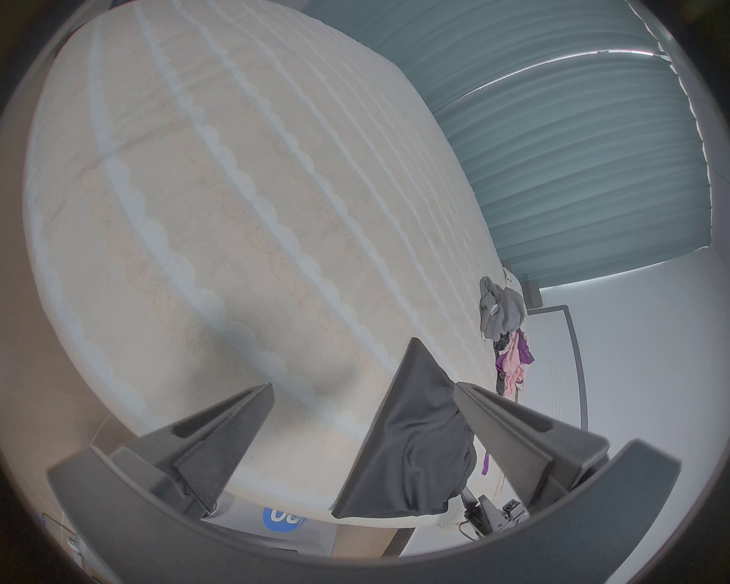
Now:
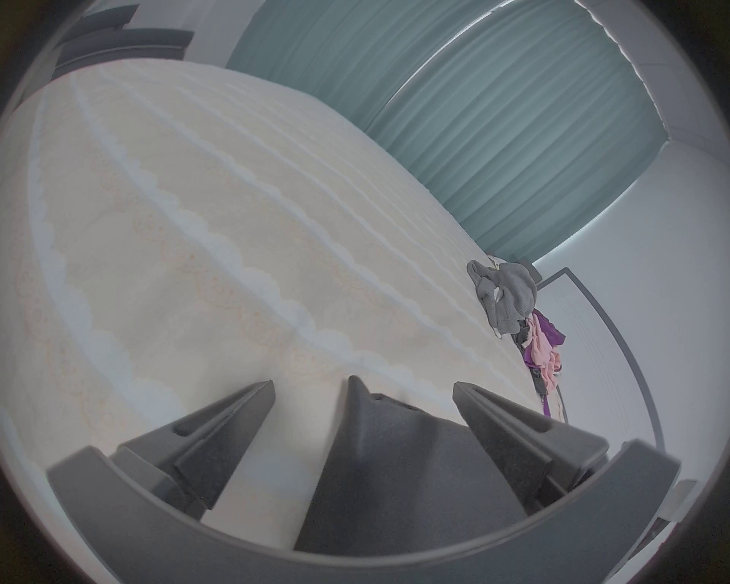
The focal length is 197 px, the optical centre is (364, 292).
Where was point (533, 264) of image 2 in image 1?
[540, 289]
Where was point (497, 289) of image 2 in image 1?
[496, 305]
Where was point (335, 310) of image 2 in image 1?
[414, 303]
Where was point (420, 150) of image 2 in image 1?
[478, 150]
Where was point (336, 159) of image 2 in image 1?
[419, 178]
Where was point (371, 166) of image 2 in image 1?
[438, 177]
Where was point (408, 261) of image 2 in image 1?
[446, 276]
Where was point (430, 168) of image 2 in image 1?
[482, 170]
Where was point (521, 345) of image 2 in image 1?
[498, 351]
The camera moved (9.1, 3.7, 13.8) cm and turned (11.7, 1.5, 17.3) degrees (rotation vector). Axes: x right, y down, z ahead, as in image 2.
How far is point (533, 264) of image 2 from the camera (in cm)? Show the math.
Same point in image 1: (540, 289)
Lens distortion: too large to triangulate
Estimated depth ≈ 136.0 cm
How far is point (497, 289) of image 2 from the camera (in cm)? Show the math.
Same point in image 1: (496, 305)
Lens distortion: too large to triangulate
Estimated depth ≈ 39.7 cm
